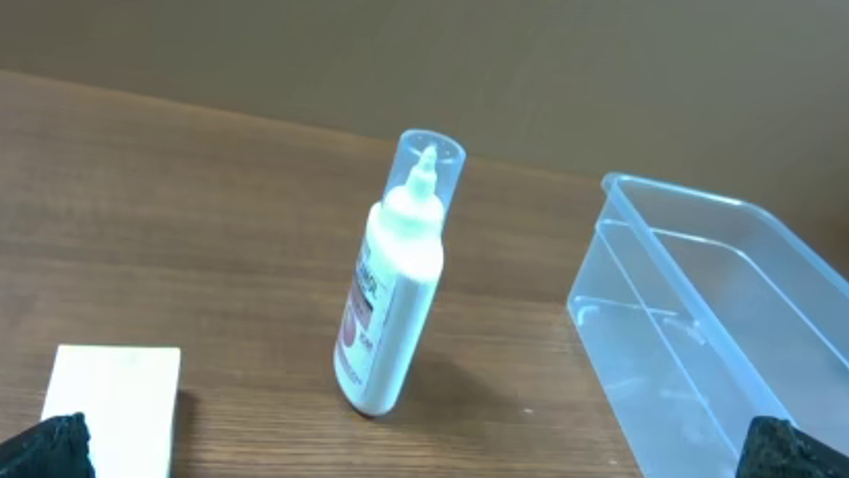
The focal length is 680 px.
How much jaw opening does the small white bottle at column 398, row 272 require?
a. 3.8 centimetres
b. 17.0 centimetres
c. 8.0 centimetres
a
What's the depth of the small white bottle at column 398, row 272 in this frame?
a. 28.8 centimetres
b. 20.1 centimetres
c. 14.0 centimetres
a
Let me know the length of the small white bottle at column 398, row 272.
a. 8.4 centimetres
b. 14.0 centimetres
b
